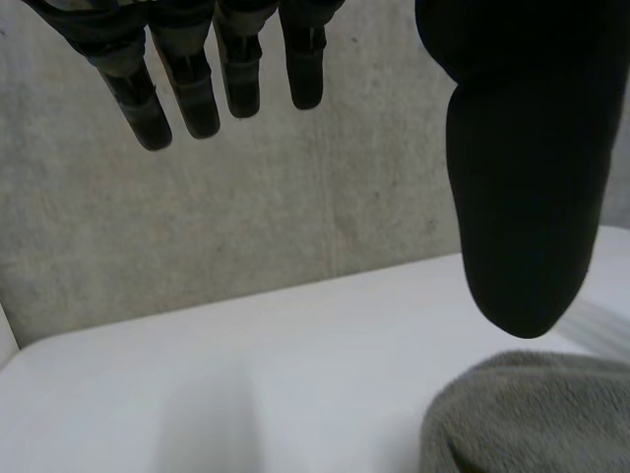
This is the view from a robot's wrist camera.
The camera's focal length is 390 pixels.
Depth to the spot at [128, 151], please. Measure in cm. Number only. 62.1
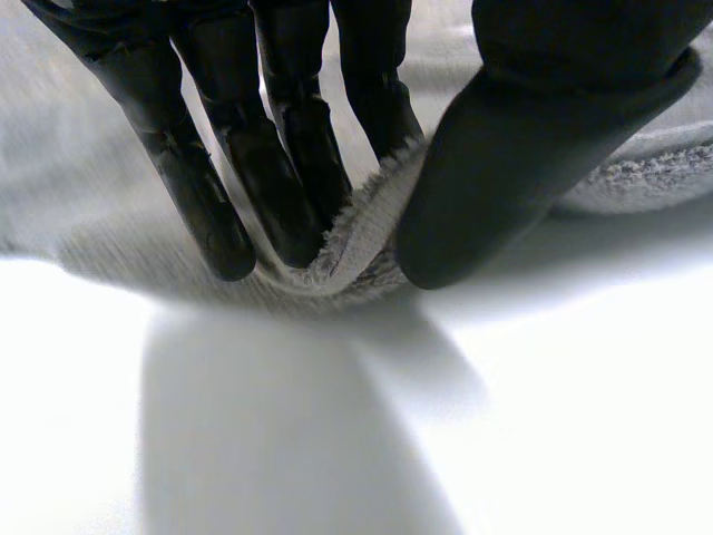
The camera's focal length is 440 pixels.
Depth to the spot at [60, 129], please. Measure in cm. Number only. 58.2
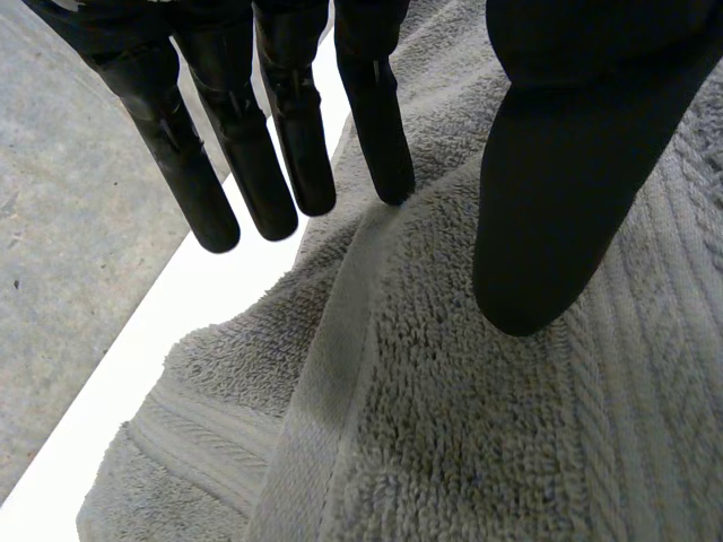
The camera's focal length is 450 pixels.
Depth to the spot at [112, 323], please. Measure in cm. Number only. 45.1
